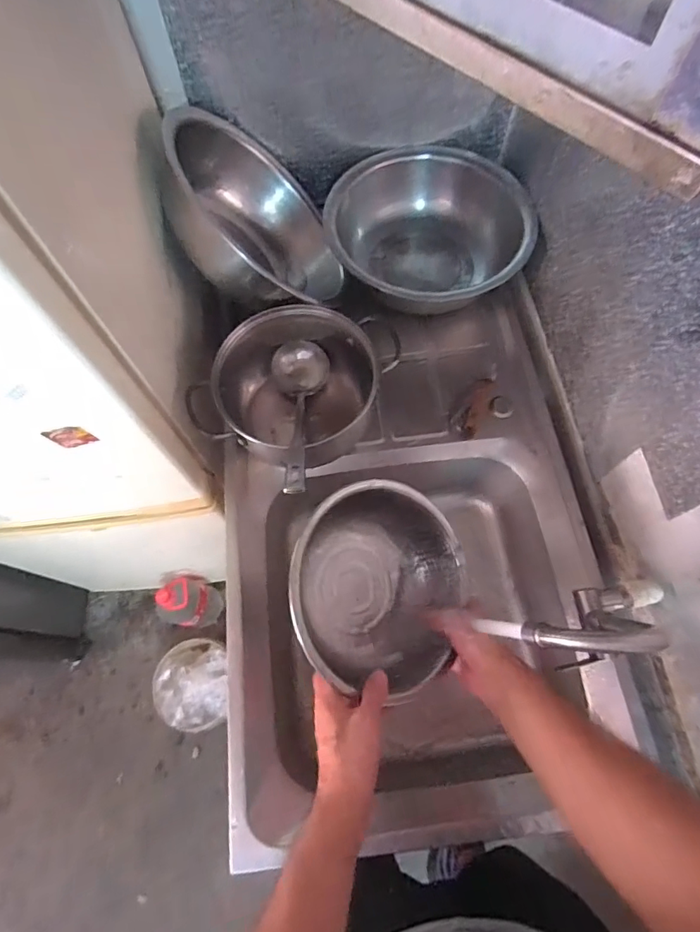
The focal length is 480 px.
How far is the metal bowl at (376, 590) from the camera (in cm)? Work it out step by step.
Edge pixels: (390, 480), (390, 702)
True size ≈ 26.3 cm
Apparent size = 702 − 480 = 222 px
Depth = focal length × true size ÷ apparent size = 480 × 26.3 ÷ 222 = 56.9 cm
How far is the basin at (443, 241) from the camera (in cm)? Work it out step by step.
Edge pixels: (323, 227), (539, 227)
True size ≈ 36.6 cm
Apparent size = 539 − 323 = 216 px
Depth = focal length × true size ÷ apparent size = 480 × 36.6 ÷ 216 = 81.3 cm
